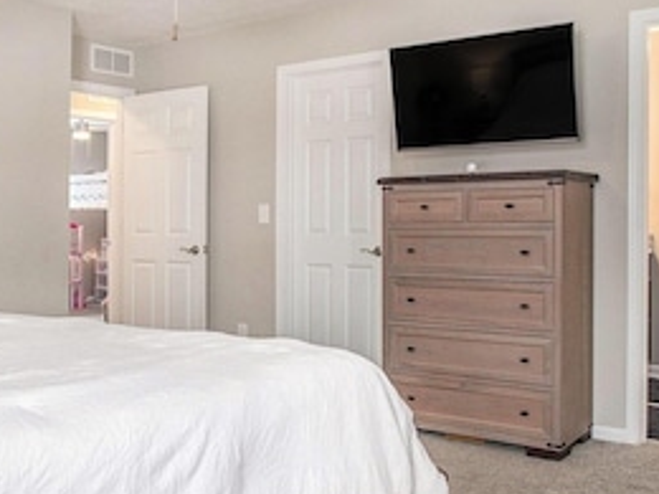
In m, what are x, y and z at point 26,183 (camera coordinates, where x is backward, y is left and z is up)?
(-4.71, 1.81, 0.38)

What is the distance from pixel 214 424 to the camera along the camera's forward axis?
142 cm

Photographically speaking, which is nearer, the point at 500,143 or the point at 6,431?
the point at 6,431

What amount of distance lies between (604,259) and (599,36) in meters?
1.12

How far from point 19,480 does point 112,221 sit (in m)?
5.10

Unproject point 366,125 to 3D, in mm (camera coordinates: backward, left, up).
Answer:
(-4882, -209, 732)

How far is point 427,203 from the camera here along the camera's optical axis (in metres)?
4.11

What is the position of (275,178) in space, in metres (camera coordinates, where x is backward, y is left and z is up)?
(-5.27, 0.36, 0.45)

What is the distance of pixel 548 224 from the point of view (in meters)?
3.80

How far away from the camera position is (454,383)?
4065mm

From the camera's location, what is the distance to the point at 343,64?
4.92 metres

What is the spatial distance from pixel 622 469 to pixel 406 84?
87.8 inches

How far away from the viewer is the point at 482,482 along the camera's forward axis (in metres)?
3.47

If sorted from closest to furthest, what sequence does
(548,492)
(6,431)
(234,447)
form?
1. (6,431)
2. (234,447)
3. (548,492)

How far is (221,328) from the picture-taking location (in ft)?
18.3

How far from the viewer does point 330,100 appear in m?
5.03

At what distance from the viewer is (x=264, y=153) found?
5.33 m

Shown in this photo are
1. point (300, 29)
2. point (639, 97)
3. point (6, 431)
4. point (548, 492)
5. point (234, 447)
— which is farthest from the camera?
point (300, 29)

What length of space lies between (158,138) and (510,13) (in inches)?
104

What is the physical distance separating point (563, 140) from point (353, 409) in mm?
2920

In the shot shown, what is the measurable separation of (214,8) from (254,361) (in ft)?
12.3

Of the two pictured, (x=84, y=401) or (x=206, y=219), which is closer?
(x=84, y=401)

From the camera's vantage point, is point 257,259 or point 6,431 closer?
point 6,431
